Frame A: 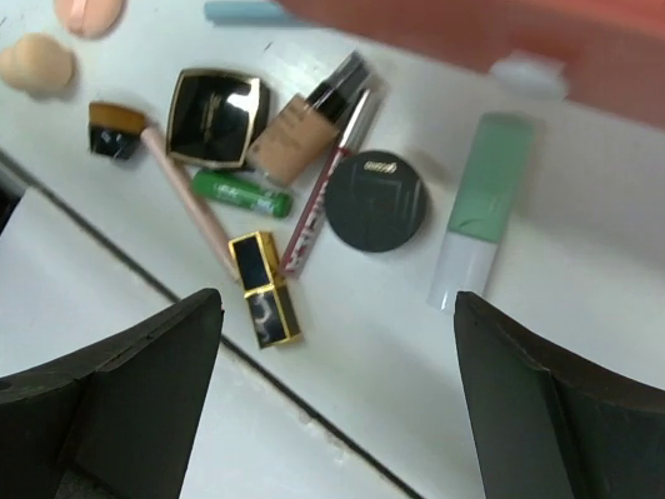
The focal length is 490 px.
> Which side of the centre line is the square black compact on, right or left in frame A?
left
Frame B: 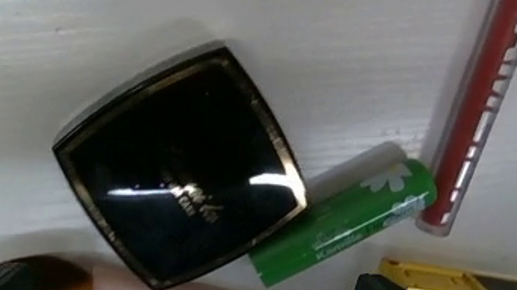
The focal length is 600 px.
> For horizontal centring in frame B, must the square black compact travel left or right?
right
